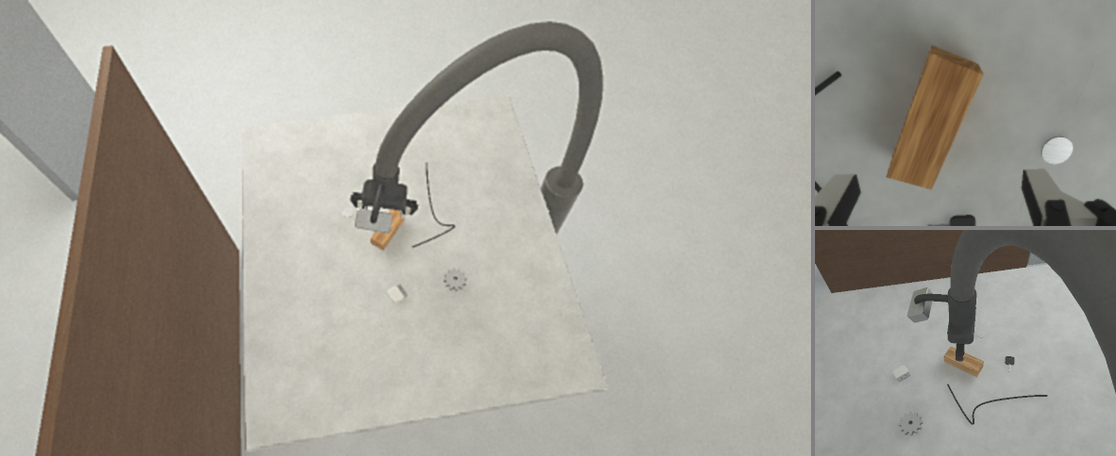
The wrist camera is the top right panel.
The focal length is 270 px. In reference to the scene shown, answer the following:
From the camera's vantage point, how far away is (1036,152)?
0.714 ft

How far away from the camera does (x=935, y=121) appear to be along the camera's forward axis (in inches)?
6.63

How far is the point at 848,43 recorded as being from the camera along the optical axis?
6.80 inches

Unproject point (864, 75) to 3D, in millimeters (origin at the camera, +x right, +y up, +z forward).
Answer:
(-69, 25, 181)

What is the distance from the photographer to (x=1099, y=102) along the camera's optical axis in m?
0.204

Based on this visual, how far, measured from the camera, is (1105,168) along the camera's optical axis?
230 millimetres

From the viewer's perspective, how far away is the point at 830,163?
0.674 ft

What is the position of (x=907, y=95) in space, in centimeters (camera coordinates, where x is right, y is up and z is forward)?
(-4.1, 1.2, 18.9)

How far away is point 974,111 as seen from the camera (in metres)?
0.199

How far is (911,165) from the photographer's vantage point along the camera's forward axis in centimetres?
18.0

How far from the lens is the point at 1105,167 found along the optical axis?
22.9 cm
